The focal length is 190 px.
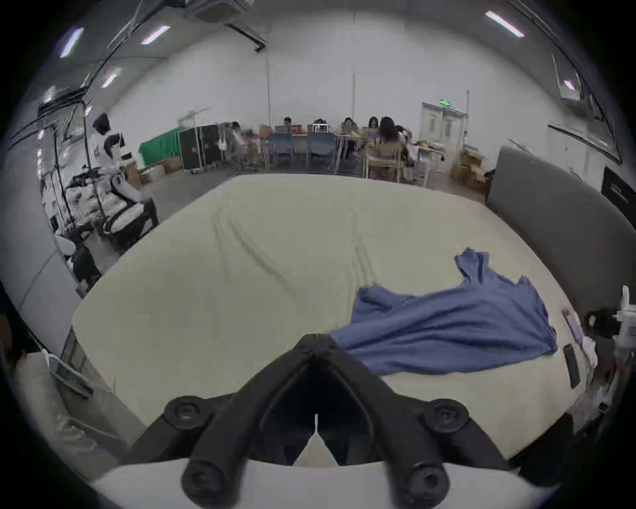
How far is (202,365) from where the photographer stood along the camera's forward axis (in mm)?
270

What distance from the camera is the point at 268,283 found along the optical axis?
0.44 m

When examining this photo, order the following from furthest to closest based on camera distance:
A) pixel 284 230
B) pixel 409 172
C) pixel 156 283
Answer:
pixel 409 172
pixel 284 230
pixel 156 283

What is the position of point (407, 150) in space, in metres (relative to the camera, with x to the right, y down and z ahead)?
(1.985, -2.325, 3.475)

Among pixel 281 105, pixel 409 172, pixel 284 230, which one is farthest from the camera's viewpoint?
pixel 281 105

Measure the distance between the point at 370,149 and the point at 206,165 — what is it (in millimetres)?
4257

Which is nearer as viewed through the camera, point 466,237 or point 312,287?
point 312,287

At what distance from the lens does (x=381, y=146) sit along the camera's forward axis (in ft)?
7.77

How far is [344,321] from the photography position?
364mm

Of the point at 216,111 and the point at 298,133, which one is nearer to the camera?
the point at 298,133

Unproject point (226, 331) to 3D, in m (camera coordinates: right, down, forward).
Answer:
(-0.187, 0.154, 0.334)

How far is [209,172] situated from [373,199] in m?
5.00

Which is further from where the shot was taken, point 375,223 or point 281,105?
point 281,105

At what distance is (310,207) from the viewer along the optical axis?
80.1 cm

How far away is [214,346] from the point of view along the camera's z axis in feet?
1.00

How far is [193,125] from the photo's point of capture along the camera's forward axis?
4995mm

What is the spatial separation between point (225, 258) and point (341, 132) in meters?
4.20

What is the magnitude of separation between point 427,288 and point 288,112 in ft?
20.50

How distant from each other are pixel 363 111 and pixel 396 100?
1.07m

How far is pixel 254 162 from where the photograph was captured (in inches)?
150.17

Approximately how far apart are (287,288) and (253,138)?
4314 millimetres

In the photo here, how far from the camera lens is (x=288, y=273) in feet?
1.55

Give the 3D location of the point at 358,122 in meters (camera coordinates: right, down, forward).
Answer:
(1.176, -3.915, 4.577)
